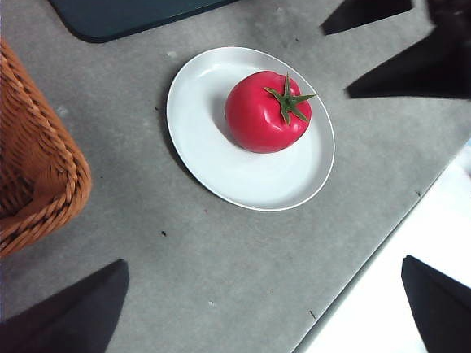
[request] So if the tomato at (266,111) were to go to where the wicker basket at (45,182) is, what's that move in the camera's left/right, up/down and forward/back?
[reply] 0.155 meters left, 0.064 meters down, 0.073 meters back
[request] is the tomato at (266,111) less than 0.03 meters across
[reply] No
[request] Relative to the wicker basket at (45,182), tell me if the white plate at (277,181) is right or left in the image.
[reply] Right
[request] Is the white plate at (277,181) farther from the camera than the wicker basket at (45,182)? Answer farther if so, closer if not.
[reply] Farther
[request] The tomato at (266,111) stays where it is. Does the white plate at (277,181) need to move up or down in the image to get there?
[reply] Up
